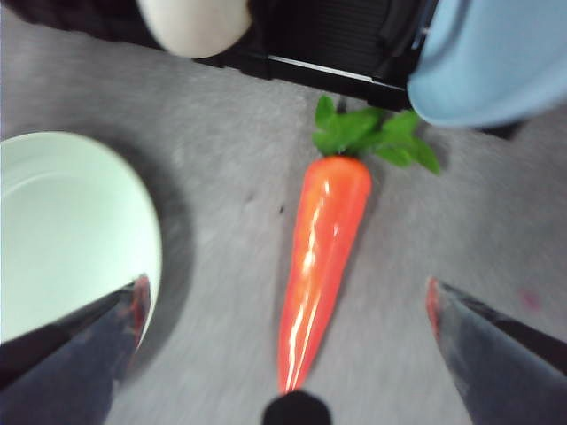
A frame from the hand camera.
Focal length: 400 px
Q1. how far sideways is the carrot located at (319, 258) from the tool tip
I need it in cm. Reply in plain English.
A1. Looks like 1.7 centimeters right.

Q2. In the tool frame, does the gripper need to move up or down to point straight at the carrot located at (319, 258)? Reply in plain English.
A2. It's down.

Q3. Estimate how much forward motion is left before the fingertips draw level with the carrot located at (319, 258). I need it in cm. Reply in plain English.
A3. Looks like 9.0 centimeters.

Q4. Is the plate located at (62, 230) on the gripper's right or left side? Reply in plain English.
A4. left

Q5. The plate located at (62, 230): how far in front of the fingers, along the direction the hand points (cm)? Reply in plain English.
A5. 15.3 centimeters along the approach axis.

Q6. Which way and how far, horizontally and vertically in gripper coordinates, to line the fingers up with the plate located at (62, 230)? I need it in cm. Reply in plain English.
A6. The gripper should go 16.6 centimeters left and 4.7 centimeters down.

